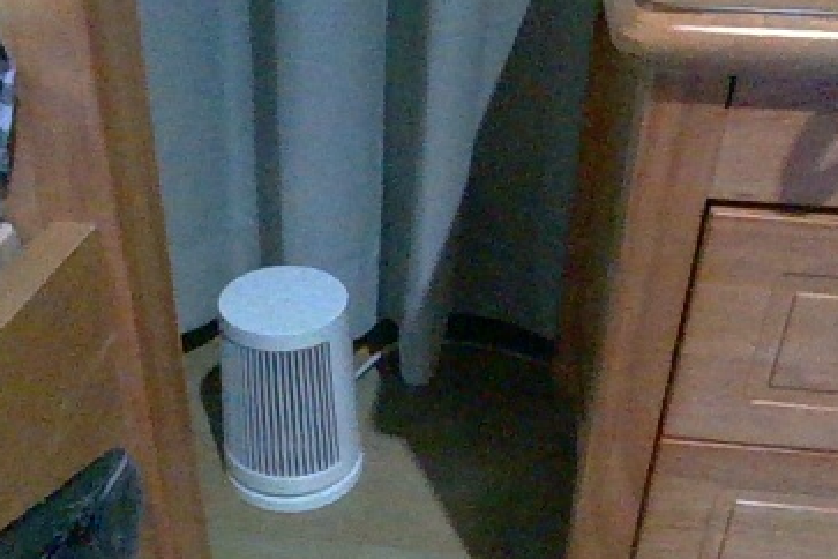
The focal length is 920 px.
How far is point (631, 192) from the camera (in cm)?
44.5
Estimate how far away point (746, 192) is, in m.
0.437
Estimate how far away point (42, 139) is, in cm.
41.5
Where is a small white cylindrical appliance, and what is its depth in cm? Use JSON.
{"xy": [292, 437], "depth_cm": 81.3}
